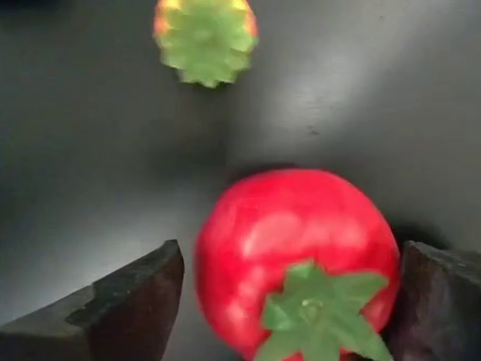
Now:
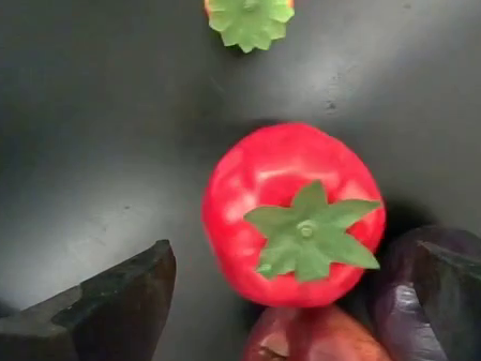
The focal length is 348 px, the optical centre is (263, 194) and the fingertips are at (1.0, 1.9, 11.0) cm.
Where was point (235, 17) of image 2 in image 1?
[190, 51]
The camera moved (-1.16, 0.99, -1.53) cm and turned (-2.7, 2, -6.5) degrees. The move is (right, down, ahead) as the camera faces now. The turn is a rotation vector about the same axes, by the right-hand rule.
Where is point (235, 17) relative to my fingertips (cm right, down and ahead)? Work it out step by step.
Match in image 1: (190, 51)
Lens distortion: small
With the camera's turn undone = (190, 51) rotated by (2.7, -2, 6.5) degrees = (194, 22)
Disparity in x = 194 - 235 = -41 px
Pixels from centre = 194 - 263 = -69 px
Depth = (focal length × move right - pixels from centre × move ahead) / disparity = (348 × (-1.16) - (-69) × (-1.53)) / (-41) = (-403.68 - 105.57) / (-41) = -509.25 / (-41) = 12.4 cm
Right of the camera = (x - centre x) × depth / focal length = (235 - 263) × 12.4 / 348 = -1.0 cm
Down from the camera = (y - centre y) × depth / focal length = (17 - 194) × 12.4 / 348 = -6.3 cm
Offset = (right, down, depth) - fingertips = (-1.0, -6.3, 12.4) - (1.0, 1.9, 11.0) = (-2.0, -8.2, 1.4) cm
Would the fingertips close on that exact spot? no
